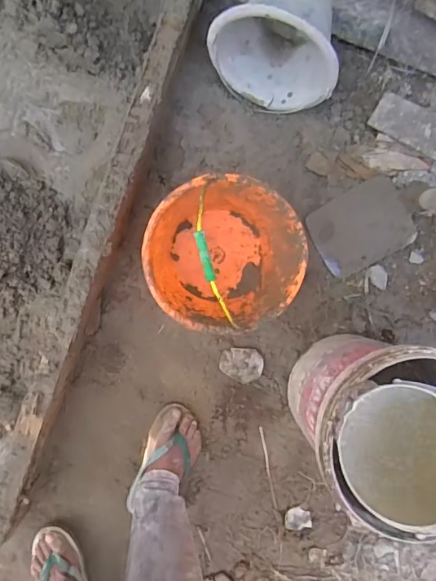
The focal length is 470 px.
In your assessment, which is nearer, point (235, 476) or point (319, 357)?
point (319, 357)

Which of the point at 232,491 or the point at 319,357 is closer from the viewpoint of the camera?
the point at 319,357

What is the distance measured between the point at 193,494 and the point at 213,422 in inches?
6.95

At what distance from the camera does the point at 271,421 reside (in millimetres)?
1126

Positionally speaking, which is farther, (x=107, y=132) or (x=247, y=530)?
(x=247, y=530)

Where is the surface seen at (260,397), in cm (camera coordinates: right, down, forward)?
(9.9, 25.0, 112.1)

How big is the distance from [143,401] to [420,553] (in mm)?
765

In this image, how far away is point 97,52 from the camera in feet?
3.082

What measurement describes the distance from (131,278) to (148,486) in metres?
0.441

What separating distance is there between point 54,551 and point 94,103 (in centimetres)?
96.8

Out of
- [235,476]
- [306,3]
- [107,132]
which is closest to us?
[306,3]

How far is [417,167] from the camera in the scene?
1093 mm

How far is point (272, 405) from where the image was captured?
1.126m

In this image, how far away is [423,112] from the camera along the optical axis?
1.015 meters

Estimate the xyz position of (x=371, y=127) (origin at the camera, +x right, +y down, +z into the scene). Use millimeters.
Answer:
(351, -374, 1087)

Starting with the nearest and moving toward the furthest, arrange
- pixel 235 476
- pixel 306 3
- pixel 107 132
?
pixel 306 3 → pixel 107 132 → pixel 235 476

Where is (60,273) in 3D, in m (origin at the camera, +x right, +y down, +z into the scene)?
(-0.346, -0.038, 1.032)

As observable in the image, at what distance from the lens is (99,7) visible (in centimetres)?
97.8

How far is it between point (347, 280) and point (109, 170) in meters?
0.580

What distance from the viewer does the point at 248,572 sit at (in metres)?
1.136

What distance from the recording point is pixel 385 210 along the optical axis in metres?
1.084

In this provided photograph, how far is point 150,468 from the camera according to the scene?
1.030 m

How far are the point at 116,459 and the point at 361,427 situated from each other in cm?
64.6
